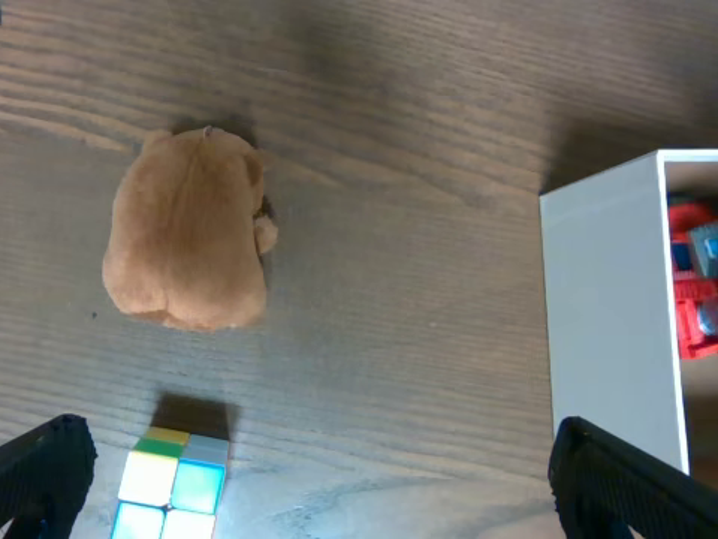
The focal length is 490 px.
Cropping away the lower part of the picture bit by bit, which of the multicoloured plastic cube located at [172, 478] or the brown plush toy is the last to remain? the brown plush toy
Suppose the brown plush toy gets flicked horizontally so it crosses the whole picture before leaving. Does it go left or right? right
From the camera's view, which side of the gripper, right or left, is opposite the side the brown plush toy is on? right
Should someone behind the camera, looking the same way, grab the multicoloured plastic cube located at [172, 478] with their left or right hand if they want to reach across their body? right
